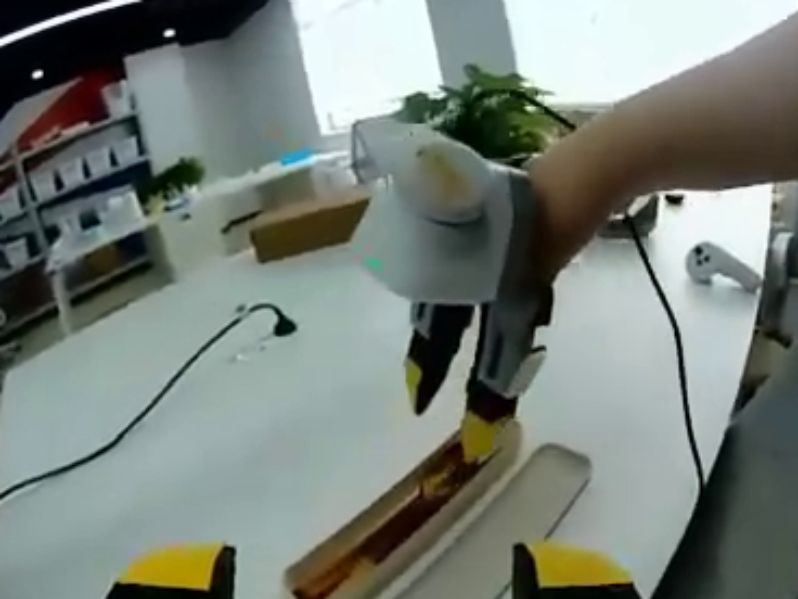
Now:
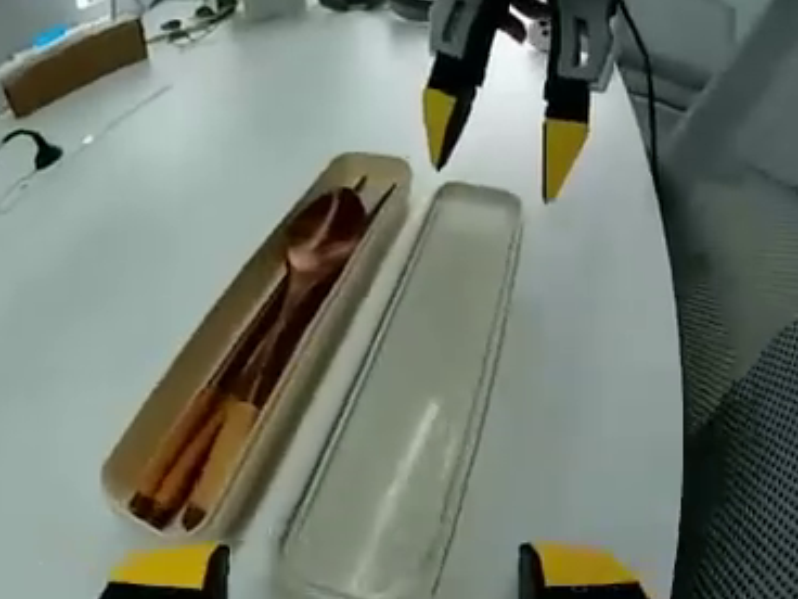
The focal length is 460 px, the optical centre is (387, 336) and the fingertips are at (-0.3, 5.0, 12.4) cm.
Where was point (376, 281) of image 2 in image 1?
[473, 507]
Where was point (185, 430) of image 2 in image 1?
[334, 565]
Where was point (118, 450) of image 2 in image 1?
[296, 565]
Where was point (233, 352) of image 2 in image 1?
[373, 532]
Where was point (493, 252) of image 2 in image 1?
[561, 497]
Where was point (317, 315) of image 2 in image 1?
[429, 522]
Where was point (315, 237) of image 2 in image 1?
[441, 475]
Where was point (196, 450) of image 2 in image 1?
[336, 577]
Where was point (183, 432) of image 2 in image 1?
[333, 566]
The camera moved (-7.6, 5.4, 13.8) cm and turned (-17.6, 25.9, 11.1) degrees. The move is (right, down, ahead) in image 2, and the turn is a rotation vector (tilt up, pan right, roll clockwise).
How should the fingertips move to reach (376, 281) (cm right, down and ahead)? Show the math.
Same point in image 1: (473, 507)
Lens distortion: too large to triangulate
Depth by eye ≈ 23.3 cm
Right of the camera = (x - centre x) · depth / focal length = (376 - 387) · 23.3 / 460 = -0.6 cm
Down from the camera = (y - centre y) · depth / focal length = (281 - 336) · 23.3 / 460 = -2.8 cm
From the fingertips = (right, down, depth) - fingertips = (-0.6, -2.8, 23.3) - (-0.3, 5.0, 12.4) = (-0.3, -7.8, 10.9) cm
Between the fingers? no
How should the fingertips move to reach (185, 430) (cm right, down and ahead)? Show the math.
Same point in image 1: (334, 565)
Lens distortion: too large to triangulate
Depth by eye ≈ 17.0 cm
Right of the camera ≈ -8.1 cm
Down from the camera ≈ 3.8 cm
From the fingertips = (right, down, depth) - fingertips = (-8.1, 3.8, 17.0) - (-0.3, 5.0, 12.4) = (-7.8, -1.2, 4.6) cm
Between the fingers? no
